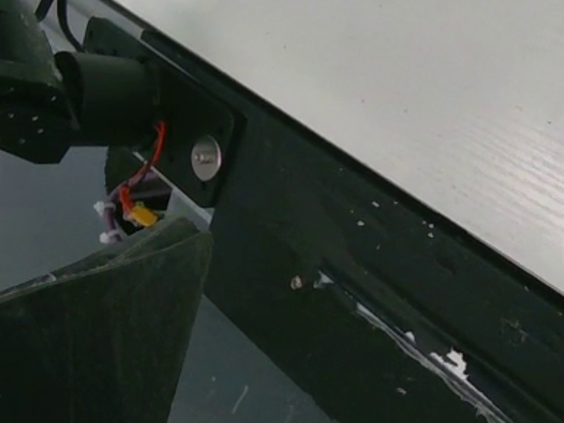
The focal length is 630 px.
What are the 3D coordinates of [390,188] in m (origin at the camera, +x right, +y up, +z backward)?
(0.057, 0.012, -0.325)

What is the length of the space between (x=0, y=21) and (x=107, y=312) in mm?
317

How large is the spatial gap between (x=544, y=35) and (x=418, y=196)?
0.100m

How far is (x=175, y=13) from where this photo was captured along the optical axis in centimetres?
45.5

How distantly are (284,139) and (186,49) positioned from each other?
122mm

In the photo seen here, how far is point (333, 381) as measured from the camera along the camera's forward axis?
0.361 m

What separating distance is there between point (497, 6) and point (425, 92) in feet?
0.180

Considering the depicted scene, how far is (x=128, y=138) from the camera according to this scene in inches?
17.66

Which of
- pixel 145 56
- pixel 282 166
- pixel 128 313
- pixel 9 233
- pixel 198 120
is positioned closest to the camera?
pixel 128 313

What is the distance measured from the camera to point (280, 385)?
0.393m

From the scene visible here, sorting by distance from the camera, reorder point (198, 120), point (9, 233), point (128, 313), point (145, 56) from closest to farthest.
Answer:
point (128, 313) → point (198, 120) → point (145, 56) → point (9, 233)

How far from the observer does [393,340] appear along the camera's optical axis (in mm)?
326

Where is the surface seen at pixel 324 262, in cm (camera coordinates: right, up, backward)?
(2.5, -2.9, -36.2)

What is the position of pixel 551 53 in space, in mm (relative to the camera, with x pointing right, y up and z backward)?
(116, 68, -254)

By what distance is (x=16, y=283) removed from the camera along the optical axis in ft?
2.166

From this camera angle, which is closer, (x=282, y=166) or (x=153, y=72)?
(x=282, y=166)

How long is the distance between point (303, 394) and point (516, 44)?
9.10 inches

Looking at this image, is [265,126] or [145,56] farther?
[145,56]

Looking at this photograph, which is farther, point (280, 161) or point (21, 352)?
point (280, 161)

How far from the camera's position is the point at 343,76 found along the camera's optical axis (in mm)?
343

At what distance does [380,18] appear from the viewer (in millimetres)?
322

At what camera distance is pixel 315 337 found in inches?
14.54

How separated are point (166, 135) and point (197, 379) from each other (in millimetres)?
168
